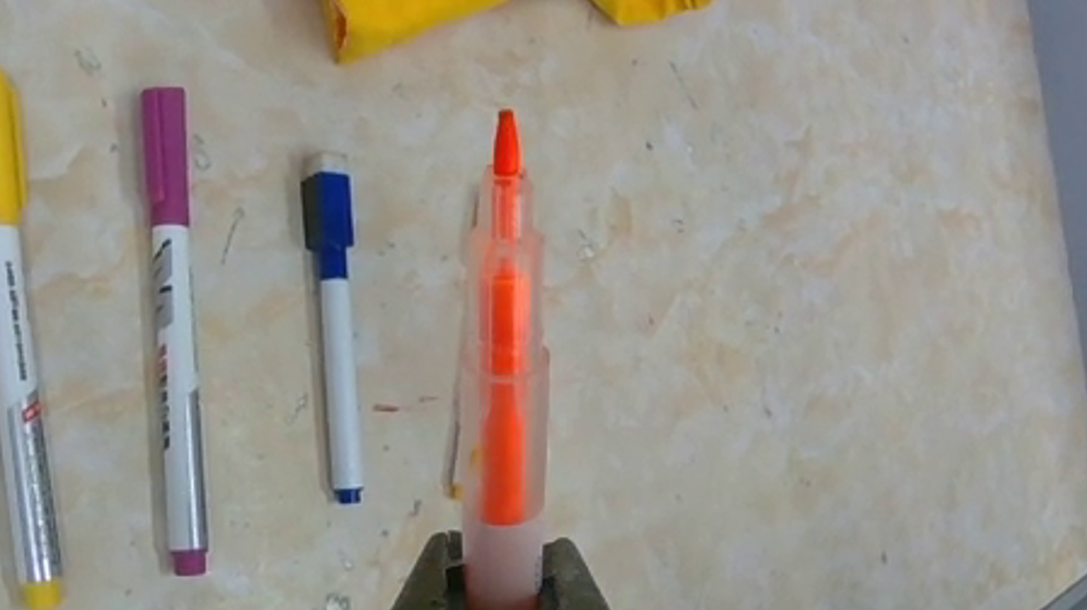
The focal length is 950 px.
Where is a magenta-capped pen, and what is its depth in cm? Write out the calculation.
Location: (165, 139)
Endpoints: (162, 87), (188, 576)
Apparent span = √((188 - 162)² + (576 - 87)²) = 490 px
Actual span ≈ 13.8 cm
Distance = focal length · actual span / apparent span = 950 · 13.8 / 490 = 26.8 cm
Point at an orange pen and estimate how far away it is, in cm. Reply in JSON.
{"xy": [504, 386], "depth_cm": 9.9}
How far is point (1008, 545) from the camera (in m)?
0.577
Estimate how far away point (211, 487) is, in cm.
28.0
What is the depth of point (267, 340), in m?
0.293
